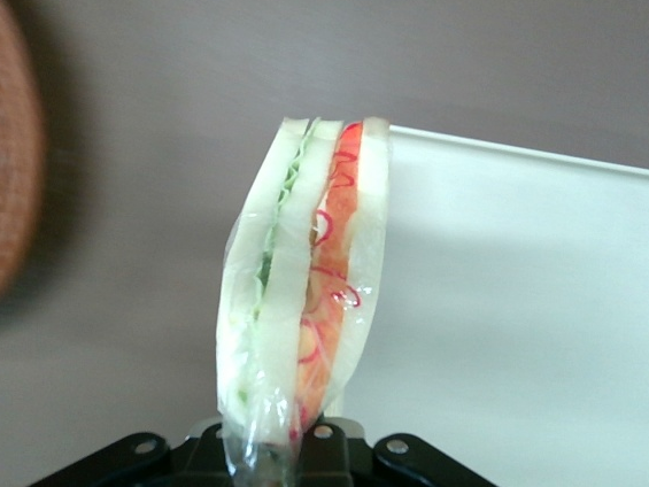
true distance the sandwich seen at (303, 284) to the surface at (411, 90) (inches): 7.5
deeper object, the sandwich seen at (303, 284) vs the surface at (554, 102): surface at (554, 102)
farther item, the surface at (530, 226) vs the surface at (228, 368): surface at (530, 226)
which farther the surface at (411, 90) vs the surface at (608, 445): surface at (608, 445)
